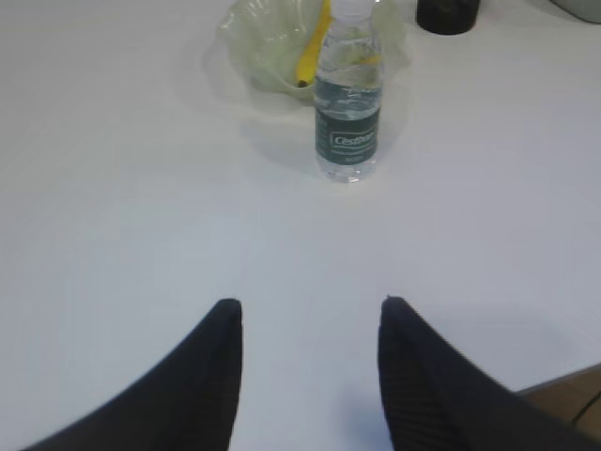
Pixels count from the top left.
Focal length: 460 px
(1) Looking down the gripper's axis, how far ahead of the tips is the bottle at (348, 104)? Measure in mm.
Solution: 285 mm
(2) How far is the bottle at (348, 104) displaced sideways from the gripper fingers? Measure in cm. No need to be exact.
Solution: right 4 cm
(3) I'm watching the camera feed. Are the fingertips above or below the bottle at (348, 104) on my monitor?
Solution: below
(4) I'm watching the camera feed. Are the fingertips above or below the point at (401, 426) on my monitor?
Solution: above
